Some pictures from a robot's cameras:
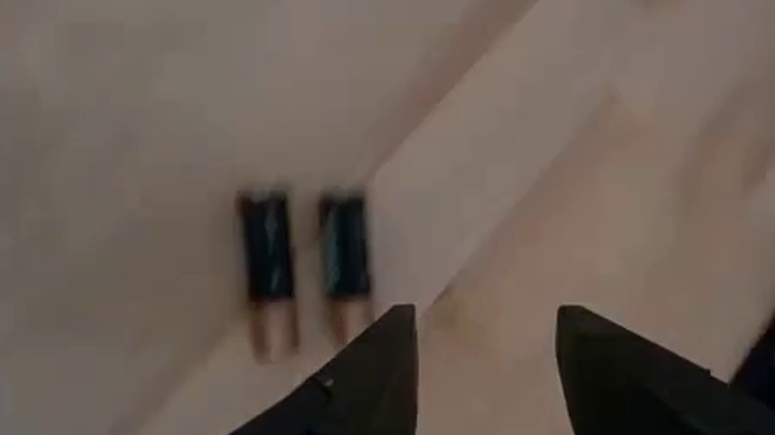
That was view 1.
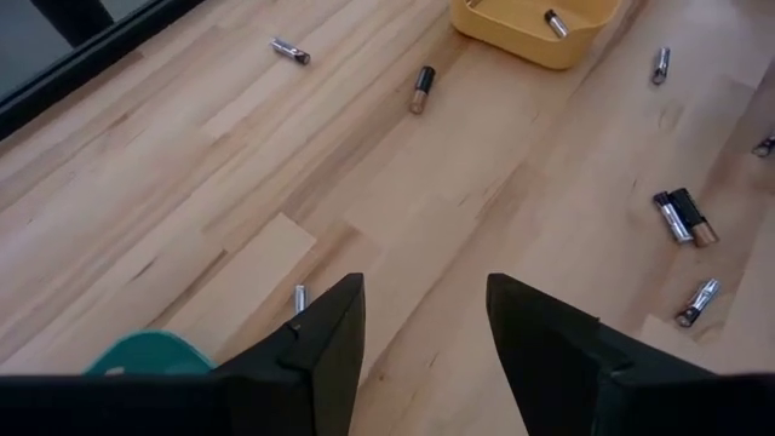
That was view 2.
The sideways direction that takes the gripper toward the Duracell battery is right.
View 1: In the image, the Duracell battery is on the left.
